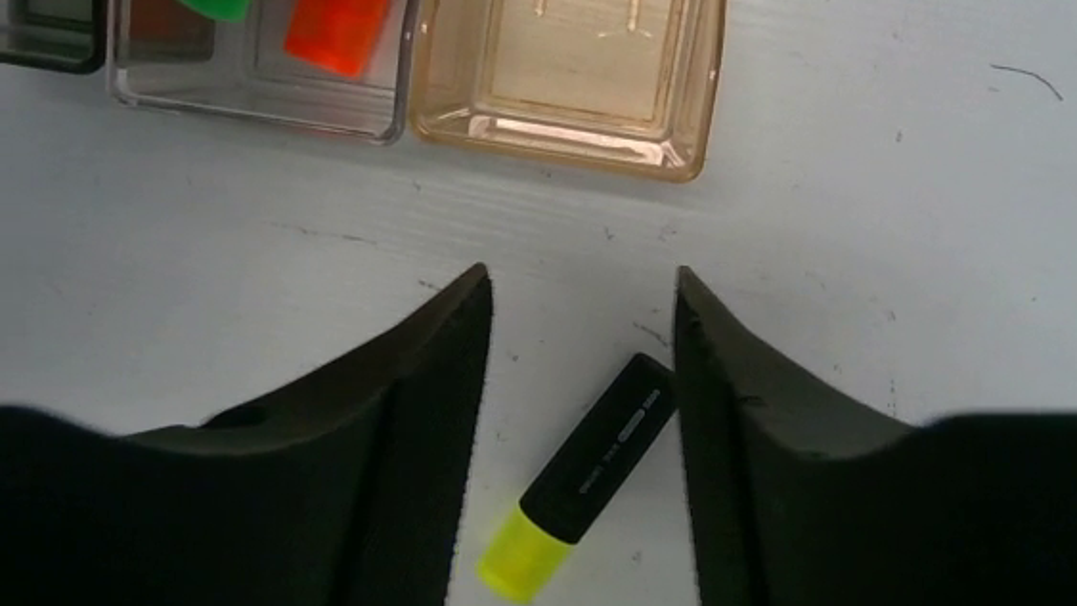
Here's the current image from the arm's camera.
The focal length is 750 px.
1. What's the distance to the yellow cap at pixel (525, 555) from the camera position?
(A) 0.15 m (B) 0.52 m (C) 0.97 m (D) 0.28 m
(D)
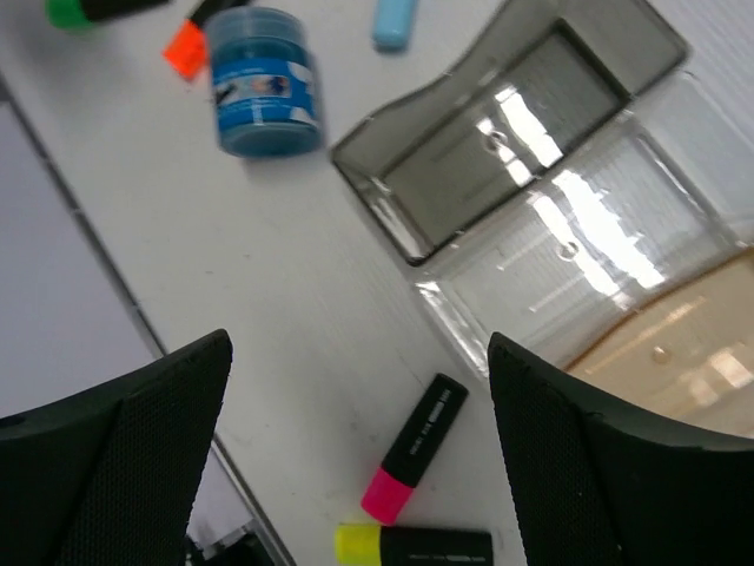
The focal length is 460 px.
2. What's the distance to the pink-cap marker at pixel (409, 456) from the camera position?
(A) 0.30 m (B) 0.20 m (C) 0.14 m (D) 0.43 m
(A)
